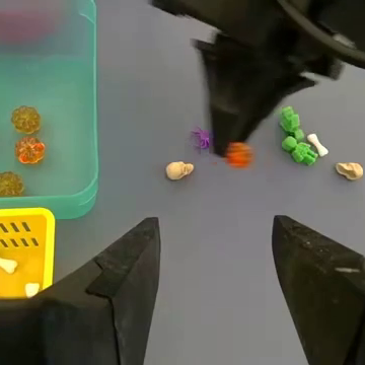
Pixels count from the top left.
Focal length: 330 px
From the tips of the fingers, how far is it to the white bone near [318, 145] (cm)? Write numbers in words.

Twenty-five centimetres

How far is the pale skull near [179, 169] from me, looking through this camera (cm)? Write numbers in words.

Twenty-eight centimetres

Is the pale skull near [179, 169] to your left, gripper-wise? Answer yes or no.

Yes

